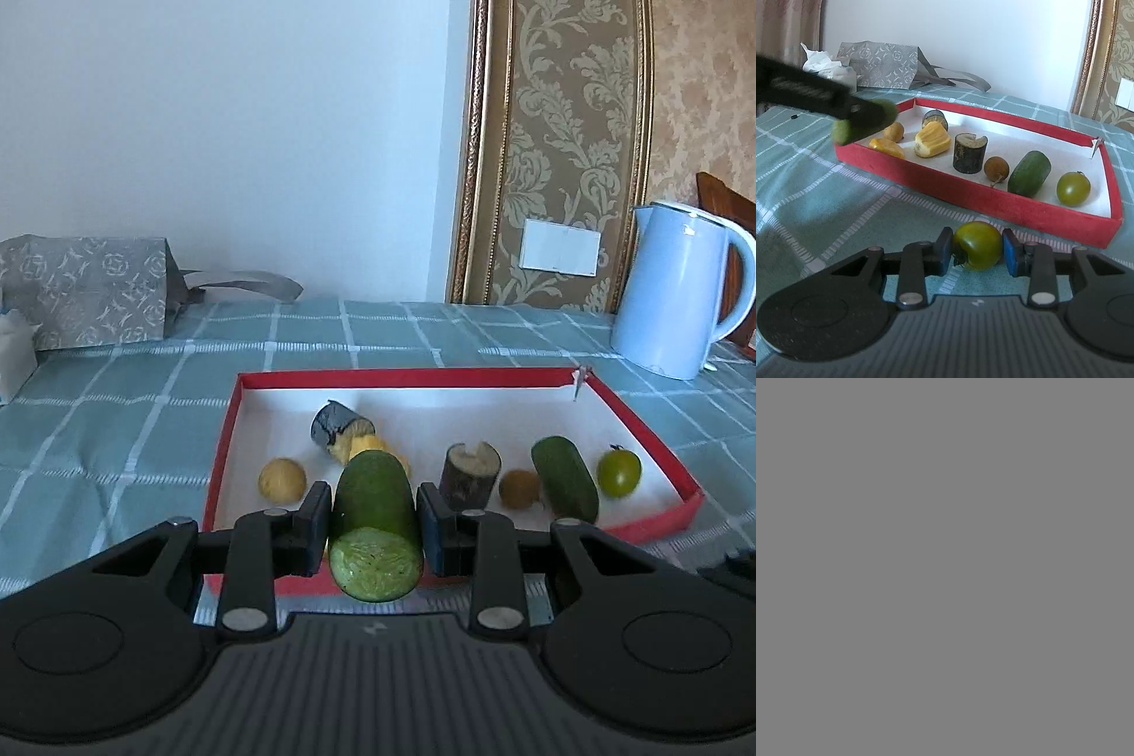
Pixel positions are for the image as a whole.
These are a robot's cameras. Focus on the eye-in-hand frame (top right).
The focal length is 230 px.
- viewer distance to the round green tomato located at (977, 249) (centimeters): 12
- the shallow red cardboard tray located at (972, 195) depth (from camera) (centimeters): 19
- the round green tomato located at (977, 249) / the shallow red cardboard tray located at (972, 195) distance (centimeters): 7
